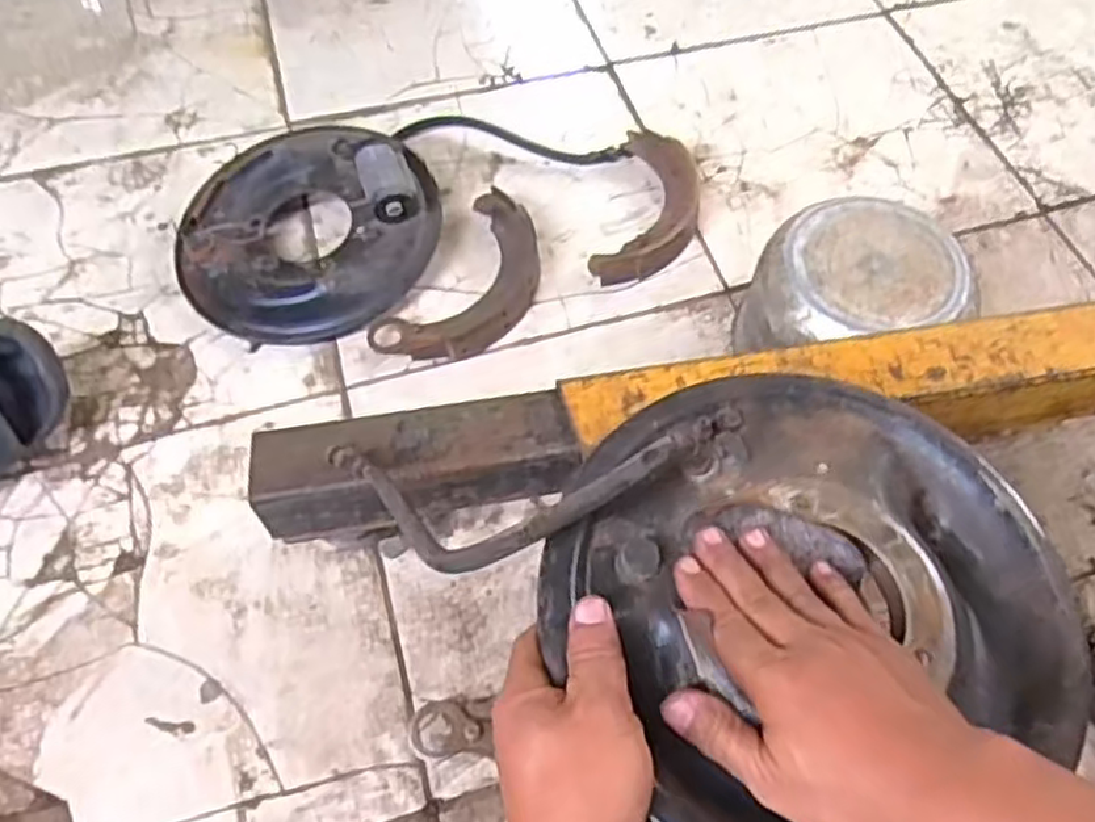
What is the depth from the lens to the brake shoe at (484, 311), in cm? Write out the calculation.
Edges: (508, 196), (377, 353)
True size across the line of sight ≈ 21.4 cm
Size in pixels = √((508 - 377)² + (353 - 196)²) = 204 px
Focal length ≈ 910 px
Distance from the camera = focal length · true size / size in pixels = 910 · 21.4 / 204 = 95.5 cm
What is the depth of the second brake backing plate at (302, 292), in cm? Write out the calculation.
Edges: (177, 234), (440, 234)
True size across the line of sight ≈ 27.8 cm
Size in pixels = 440 - 177 = 263 px
Distance from the camera = focal length · true size / size in pixels = 910 · 27.8 / 263 = 96.2 cm
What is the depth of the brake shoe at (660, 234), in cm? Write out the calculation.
Edges: (656, 133), (610, 285)
True size across the line of sight ≈ 17.7 cm
Size in pixels = √((656 - 610)² + (285 - 133)²) = 159 px
Distance from the camera = focal length · true size / size in pixels = 910 · 17.7 / 159 = 101.3 cm
